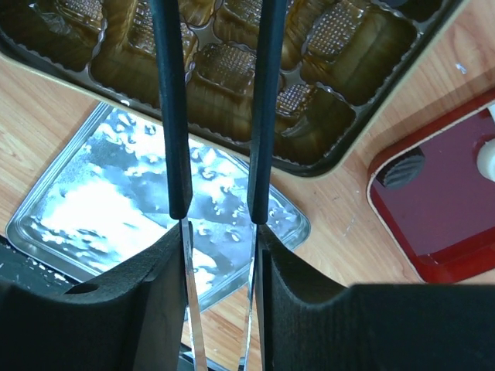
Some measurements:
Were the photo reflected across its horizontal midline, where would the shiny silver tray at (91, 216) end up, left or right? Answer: left
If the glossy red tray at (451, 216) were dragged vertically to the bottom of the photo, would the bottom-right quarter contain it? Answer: yes
